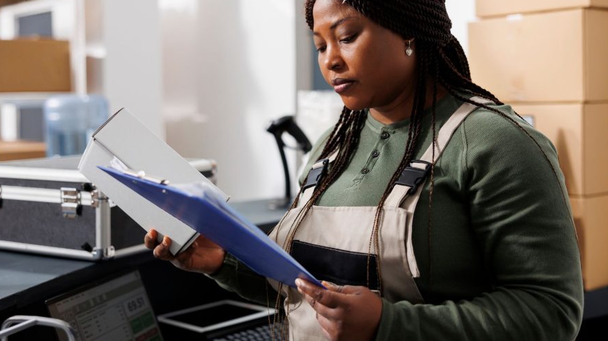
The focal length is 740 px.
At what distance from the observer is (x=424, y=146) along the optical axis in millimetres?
1130

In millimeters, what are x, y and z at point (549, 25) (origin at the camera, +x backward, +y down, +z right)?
(-2128, -415, 704)

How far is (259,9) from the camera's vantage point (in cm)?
337

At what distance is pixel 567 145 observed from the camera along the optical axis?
2.11 m

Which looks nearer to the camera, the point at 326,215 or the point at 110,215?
the point at 326,215

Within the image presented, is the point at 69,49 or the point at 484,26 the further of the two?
the point at 69,49

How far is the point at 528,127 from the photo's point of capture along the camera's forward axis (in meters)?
1.07

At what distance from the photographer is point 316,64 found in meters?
3.32

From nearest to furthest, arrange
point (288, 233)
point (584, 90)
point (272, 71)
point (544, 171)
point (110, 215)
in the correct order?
point (544, 171), point (288, 233), point (110, 215), point (584, 90), point (272, 71)

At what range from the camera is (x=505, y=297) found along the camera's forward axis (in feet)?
3.30

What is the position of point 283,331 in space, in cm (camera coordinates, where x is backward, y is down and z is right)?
(-132, 29, -4)

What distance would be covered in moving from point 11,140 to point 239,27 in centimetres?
157

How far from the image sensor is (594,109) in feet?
6.88

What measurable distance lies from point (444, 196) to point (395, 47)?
0.24m

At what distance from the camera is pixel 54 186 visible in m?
1.68

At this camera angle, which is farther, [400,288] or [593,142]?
[593,142]

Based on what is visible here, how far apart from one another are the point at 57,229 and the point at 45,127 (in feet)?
7.65

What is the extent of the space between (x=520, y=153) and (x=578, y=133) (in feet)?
3.82

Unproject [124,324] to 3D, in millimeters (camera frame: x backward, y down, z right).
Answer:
(-1670, 347, -403)

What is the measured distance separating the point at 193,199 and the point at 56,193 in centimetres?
91

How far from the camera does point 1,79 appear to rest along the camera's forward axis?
3.24 m

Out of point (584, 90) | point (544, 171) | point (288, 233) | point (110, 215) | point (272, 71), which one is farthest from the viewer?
point (272, 71)

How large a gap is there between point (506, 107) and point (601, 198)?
1.18m
